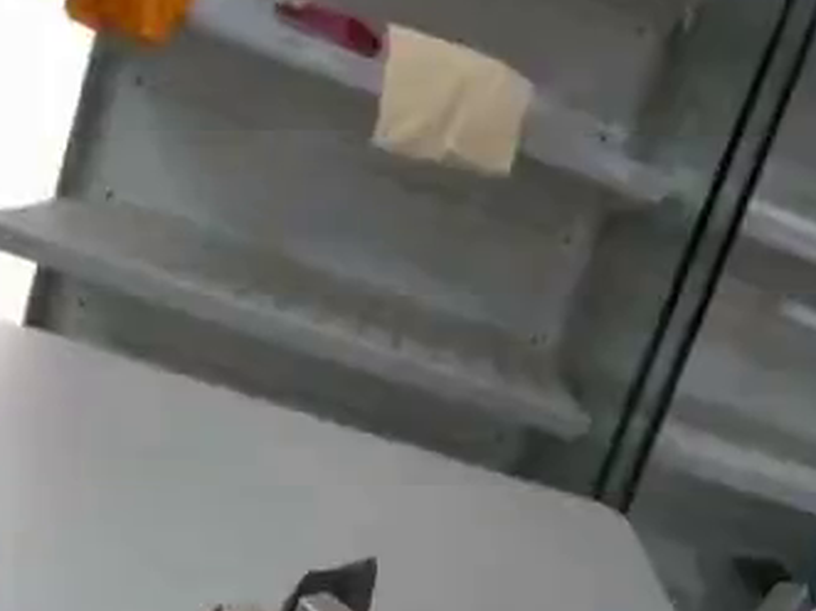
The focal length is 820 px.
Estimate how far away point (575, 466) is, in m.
1.283
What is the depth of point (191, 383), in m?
0.606
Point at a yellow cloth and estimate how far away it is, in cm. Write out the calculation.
Location: (457, 99)
Edges: (384, 86), (522, 124)
Apparent size = √((522 - 384)² + (124 - 86)²) = 143 px
True size ≈ 18.9 cm
Depth = focal length · true size / apparent size = 820 · 18.9 / 143 = 108.4 cm
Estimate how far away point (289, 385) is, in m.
1.512
